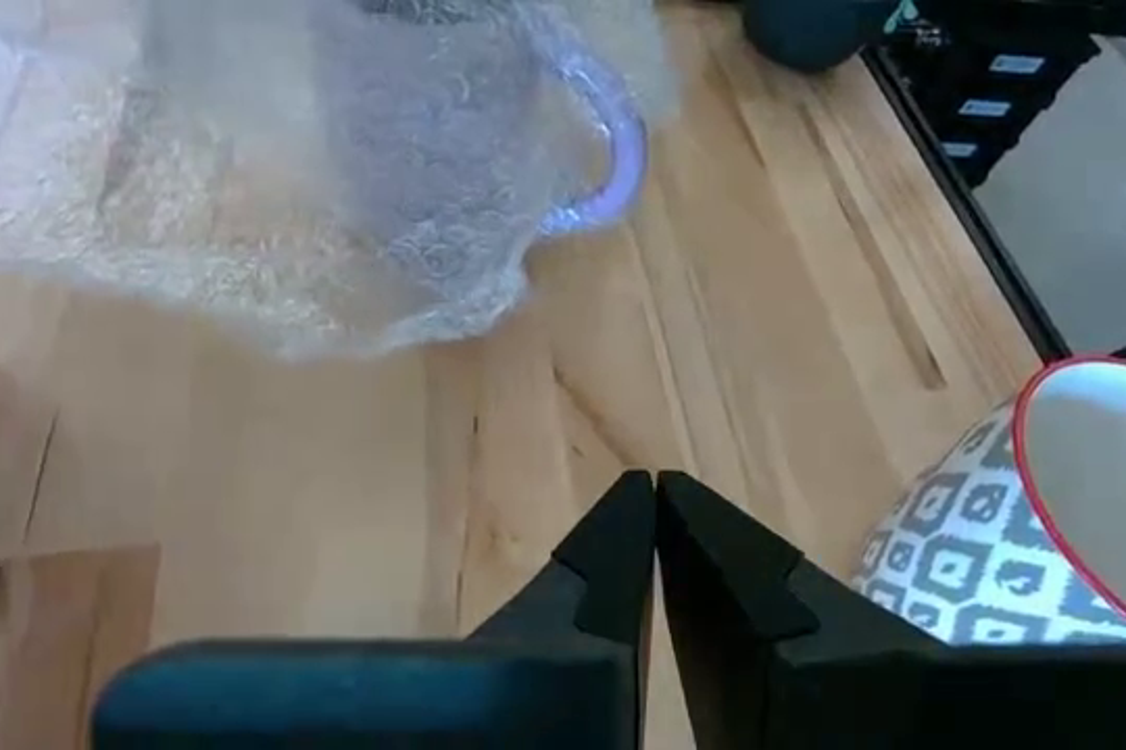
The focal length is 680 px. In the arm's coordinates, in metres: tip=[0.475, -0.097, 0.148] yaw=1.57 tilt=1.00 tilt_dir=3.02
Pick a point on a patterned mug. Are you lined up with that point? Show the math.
Patterned mug: pixel (1091, 538)
Going straight down, the gripper lands at: (553, 693)
Gap right in the image ≈ 0.156 m
Gap up in the image ≈ 0.033 m
Image right, in the arm's axes = (cos(yaw), sin(yaw)) = (cos(1.57), sin(1.57)) = (0.001, 1.000)
Image up, in the arm's axes = (-sin(yaw), cos(yaw)) = (-1.000, 0.001)
Move = gap right * image right + gap up * image up = 0.156 * (0.001, 1.000) + 0.033 * (-1.000, 0.001) = (-0.033, 0.156) m
Goal = tip + move = (0.475, -0.097) + (-0.033, 0.156) = (0.442, 0.059) m
Length of the move = sqrt((-0.033)^2 + 0.156^2) = 0.159 m
Lined up (within 0.02 m)? 0.159 >= 0.02, so no
